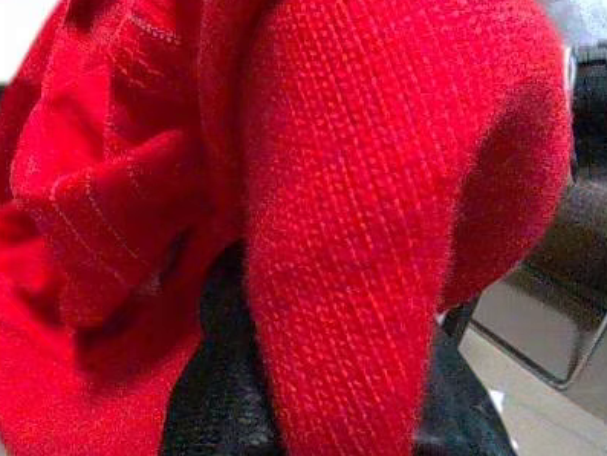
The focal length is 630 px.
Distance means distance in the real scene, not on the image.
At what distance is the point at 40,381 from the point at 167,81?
0.277 feet

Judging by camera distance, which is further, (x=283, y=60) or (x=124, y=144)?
(x=124, y=144)

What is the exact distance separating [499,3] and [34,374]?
127 millimetres

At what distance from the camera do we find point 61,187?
0.104 m

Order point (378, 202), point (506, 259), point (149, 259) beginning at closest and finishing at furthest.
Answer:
point (378, 202)
point (506, 259)
point (149, 259)

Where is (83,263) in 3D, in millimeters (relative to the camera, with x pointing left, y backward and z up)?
(43, -117, -7)

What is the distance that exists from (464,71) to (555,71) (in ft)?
0.048

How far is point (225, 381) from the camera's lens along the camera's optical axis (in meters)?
0.063

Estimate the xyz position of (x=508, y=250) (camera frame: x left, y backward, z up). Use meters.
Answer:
(-0.025, -0.079, -0.003)

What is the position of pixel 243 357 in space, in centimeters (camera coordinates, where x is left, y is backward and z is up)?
(0.6, -6.3, -1.4)

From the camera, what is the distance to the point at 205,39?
6.8cm

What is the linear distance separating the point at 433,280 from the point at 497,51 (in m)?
0.022

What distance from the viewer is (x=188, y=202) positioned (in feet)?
0.329

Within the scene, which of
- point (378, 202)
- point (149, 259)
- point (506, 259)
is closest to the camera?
point (378, 202)

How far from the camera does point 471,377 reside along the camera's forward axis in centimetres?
7.0

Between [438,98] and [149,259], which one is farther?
[149,259]

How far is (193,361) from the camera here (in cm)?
7.0

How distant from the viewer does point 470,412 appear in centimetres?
6.3

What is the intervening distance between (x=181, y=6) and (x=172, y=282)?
0.053 m

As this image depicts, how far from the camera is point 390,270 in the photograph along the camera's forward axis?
0.055m

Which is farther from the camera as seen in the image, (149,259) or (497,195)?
(149,259)

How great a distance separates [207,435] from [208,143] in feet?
0.121

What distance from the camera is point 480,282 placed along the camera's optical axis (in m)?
0.083
